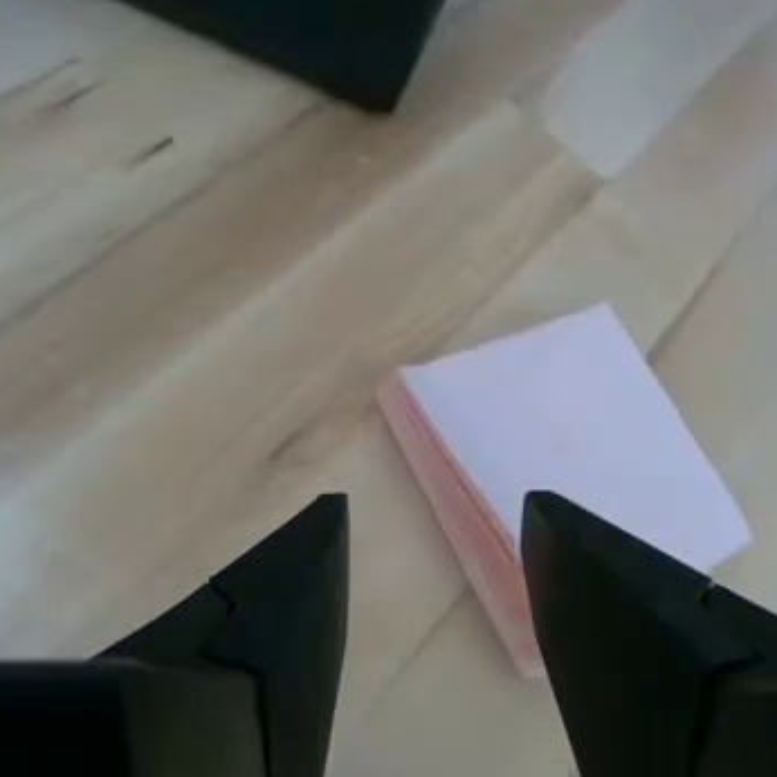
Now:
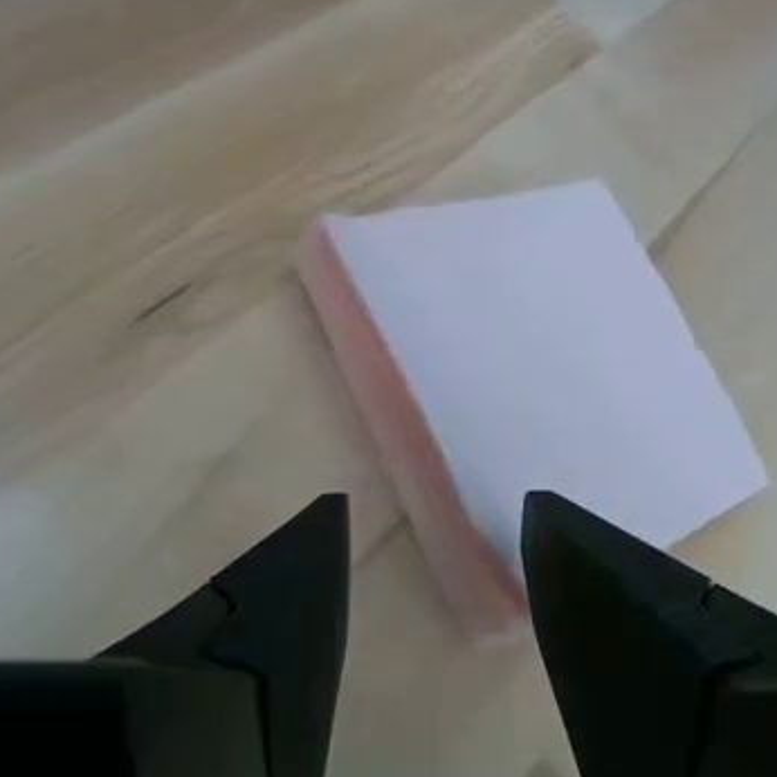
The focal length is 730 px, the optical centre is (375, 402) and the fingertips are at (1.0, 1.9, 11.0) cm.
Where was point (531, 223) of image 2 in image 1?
[552, 353]
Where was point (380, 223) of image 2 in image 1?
[438, 372]
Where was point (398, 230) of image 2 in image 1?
[452, 375]
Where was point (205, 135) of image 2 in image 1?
[303, 310]
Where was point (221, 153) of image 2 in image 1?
[316, 323]
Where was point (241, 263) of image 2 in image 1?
[336, 408]
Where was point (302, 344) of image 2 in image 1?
[386, 465]
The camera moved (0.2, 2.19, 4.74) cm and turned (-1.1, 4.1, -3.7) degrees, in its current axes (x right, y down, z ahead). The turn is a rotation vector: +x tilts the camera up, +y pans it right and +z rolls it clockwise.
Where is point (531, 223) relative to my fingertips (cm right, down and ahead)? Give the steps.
Match in image 1: (552, 353)
Lens distortion: small
Corrected for the turn = (552, 353) rotated by (1.1, -4.1, 3.7) degrees = (501, 349)
Disparity in y = 349 − 223 = 126 px
Pixels from centre = 349 − 402 = -53 px
Depth = (focal length × move down − pixels from centre × move ahead) ÷ disparity = (730 × 2.19 − (-53) × 4.74) ÷ 126 = (1598.7 − (-251.22)) ÷ 126 = 1849.92 ÷ 126 = 14.7 cm
Right of the camera = (x − centre x) × depth ÷ focal length = (531 − 375) × 14.7 ÷ 730 = 3.1 cm
Down from the camera = (y − centre y) × depth ÷ focal length = (223 − 402) × 14.7 ÷ 730 = -3.6 cm
From the fingertips = (right, down, depth) − fingertips = (3.1, -3.6, 14.7) − (1.0, 1.9, 11.0) = (2.1, -5.5, 3.7) cm
Between the fingers? no
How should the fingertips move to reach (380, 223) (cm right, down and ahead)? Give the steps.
Match in image 1: (438, 372)
Lens distortion: small
Corrected for the turn = (438, 372) rotated by (1.1, -4.1, 3.7) degrees = (388, 361)
Disparity in y = 361 − 223 = 138 px
Pixels from centre = 361 − 402 = -41 px
Depth = (focal length × move down − pixels from centre × move ahead) ÷ disparity = (730 × 2.19 − (-41) × 4.74) ÷ 138 = (1598.7 − (-194.34)) ÷ 138 = 1793.04 ÷ 138 = 13.0 cm
Right of the camera = (x − centre x) × depth ÷ focal length = (380 − 375) × 13.0 ÷ 730 = 0.1 cm
Down from the camera = (y − centre y) × depth ÷ focal length = (223 − 402) × 13.0 ÷ 730 = -3.2 cm
From the fingertips = (right, down, depth) − fingertips = (0.1, -3.2, 13.0) − (1.0, 1.9, 11.0) = (-0.9, -5.1, 2.0) cm
Between the fingers? no
